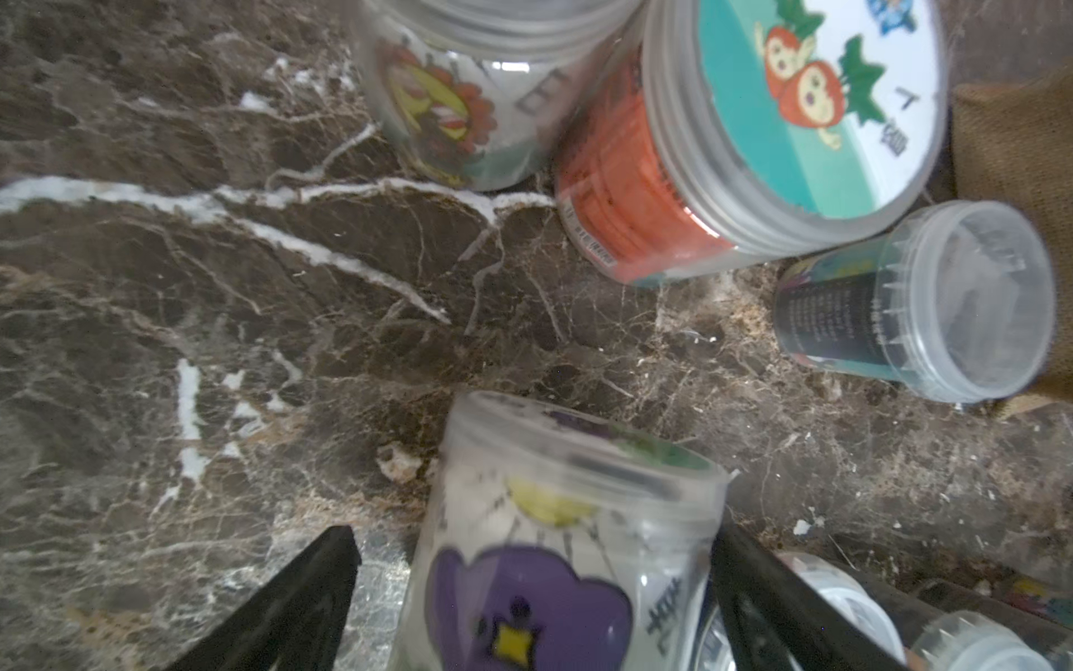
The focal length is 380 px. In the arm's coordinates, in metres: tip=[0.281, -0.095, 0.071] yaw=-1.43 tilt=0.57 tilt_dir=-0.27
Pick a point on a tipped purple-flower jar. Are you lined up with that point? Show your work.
Tipped purple-flower jar: at (552, 552)
Spot straight below the gripper: (532, 547)
Offset right in the picture: about -0.003 m
Offset up in the picture: about 0.010 m
Picture right, in the arm's axes = (cos(yaw), sin(yaw)) = (cos(-1.43), sin(-1.43)) = (0.140, -0.990)
Picture up, in the arm's axes = (-sin(yaw), cos(yaw)) = (0.990, 0.140)
Move = offset right * picture right + offset up * picture up = -0.003 * (0.140, -0.990) + 0.010 * (0.990, 0.140) = (0.009, 0.004) m
Goal = tip + move = (0.281, -0.095) + (0.009, 0.004) = (0.290, -0.091) m
Distance to move = sqrt(0.009^2 + 0.004^2) = 0.010 m
Lined up (within 0.02 m)? 0.010 < 0.02, so yes
